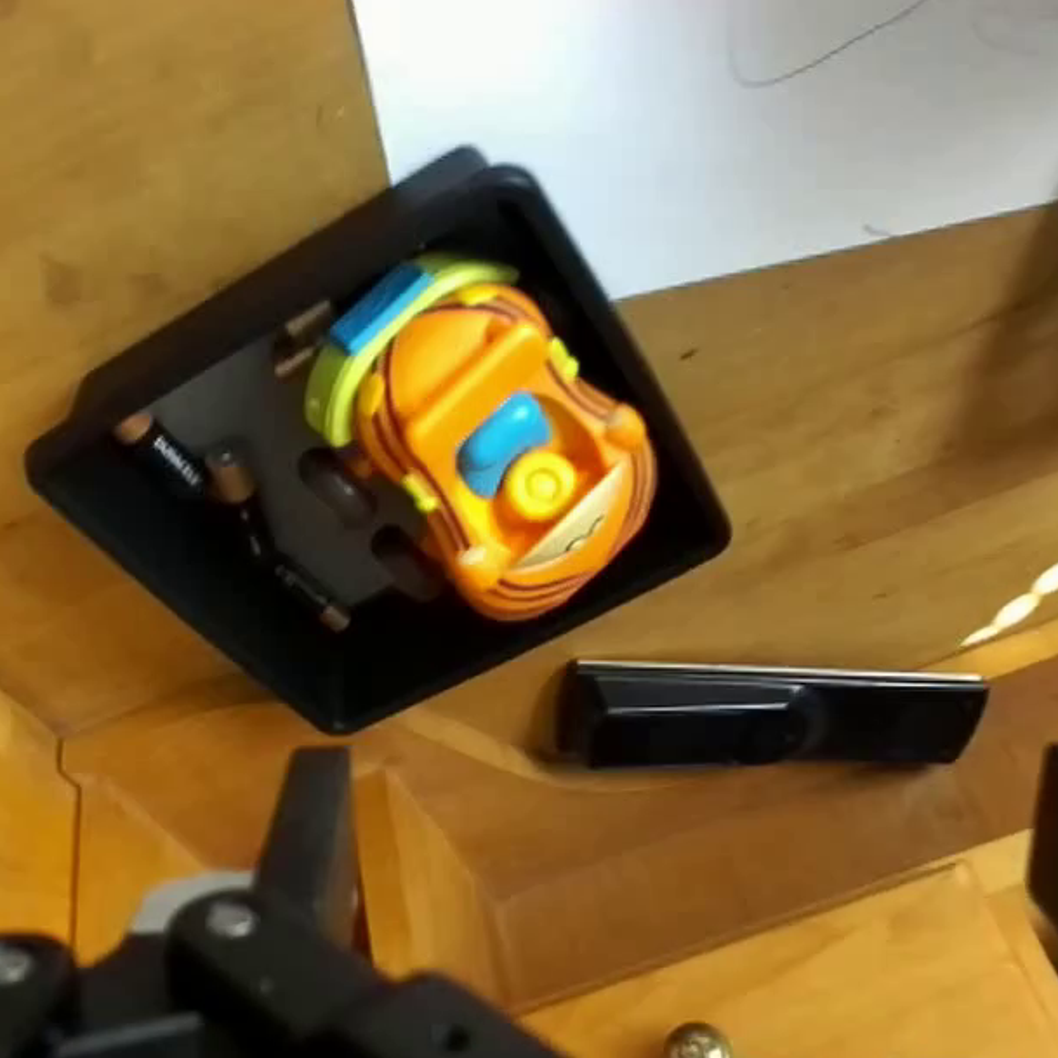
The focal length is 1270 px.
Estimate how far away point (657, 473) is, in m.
0.43
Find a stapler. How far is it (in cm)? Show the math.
Pixel: (718, 721)
Edges: (555, 715), (977, 725)
Size in pixels = √((977 - 555)² + (725 - 715)²) = 422 px
Physical size ≈ 19.5 cm
Depth = focal length · physical size / size in pixels = 1270 · 19.5 / 422 = 58.7 cm
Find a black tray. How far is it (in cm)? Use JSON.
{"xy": [386, 662], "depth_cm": 48.4}
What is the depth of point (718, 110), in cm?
37.6
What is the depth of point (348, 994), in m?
0.10
